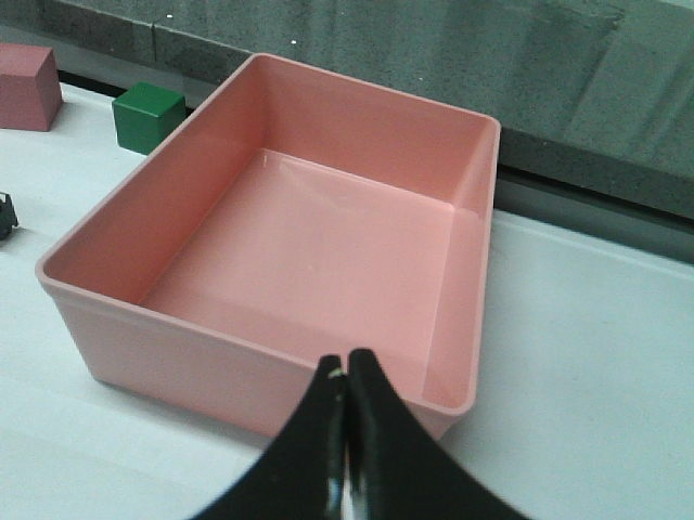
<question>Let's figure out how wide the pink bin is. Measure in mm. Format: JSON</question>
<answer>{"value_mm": 237}</answer>
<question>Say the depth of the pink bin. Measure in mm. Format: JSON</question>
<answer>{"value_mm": 492}</answer>
